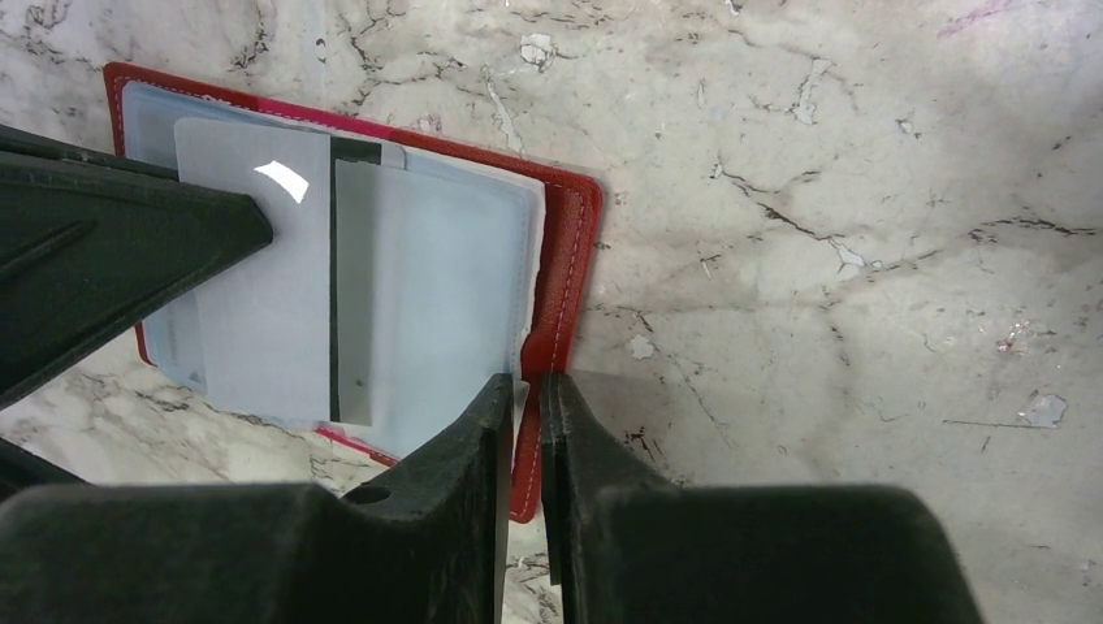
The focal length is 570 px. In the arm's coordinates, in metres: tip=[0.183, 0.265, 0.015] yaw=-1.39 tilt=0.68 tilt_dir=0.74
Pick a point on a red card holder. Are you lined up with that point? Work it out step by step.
Red card holder: at (572, 191)
Where the gripper would land if lowered straight down: (538, 377)
Error right in the picture ≈ 0.011 m
Error up in the picture ≈ 0.051 m
Picture right, in the arm's axes = (cos(yaw), sin(yaw)) = (cos(-1.39), sin(-1.39)) = (0.180, -0.984)
Picture up, in the arm's axes = (-sin(yaw), cos(yaw)) = (0.984, 0.180)
Move = error right * picture right + error up * picture up = 0.011 * (0.180, -0.984) + 0.051 * (0.984, 0.180) = (0.052, -0.002) m
Target = tip + move = (0.183, 0.265) + (0.052, -0.002) = (0.235, 0.263) m
Distance to move = sqrt(0.052^2 + (-0.002)^2) = 0.052 m
Lined up (within 0.02 m)? 0.052 >= 0.02, so no
